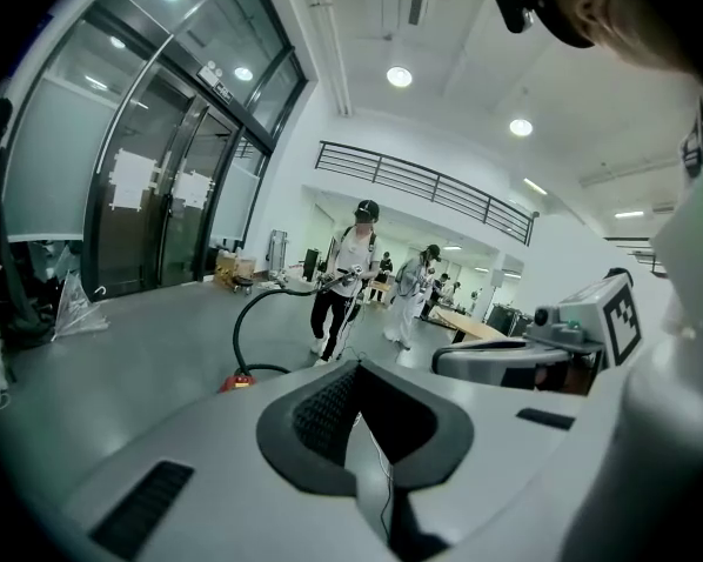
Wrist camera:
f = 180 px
Query: At what distance from the camera does the vacuum seen at (x=236, y=382) appear?
Result: 2.3 ft.
Query: At what distance from the camera does the surface at (x=461, y=216) appear?
Result: 12.9 ft.
Query: At what distance from the camera does the surface at (x=223, y=299) appear?
Result: 7.3 ft.
Query: At what distance from the camera does the surface at (x=360, y=350) appear?
Result: 7.4 ft.
Query: At what distance from the camera does the surface at (x=265, y=128) appear?
Result: 8.4 ft.
Query: At what distance from the camera does the surface at (x=222, y=214) appear?
Result: 8.2 ft.
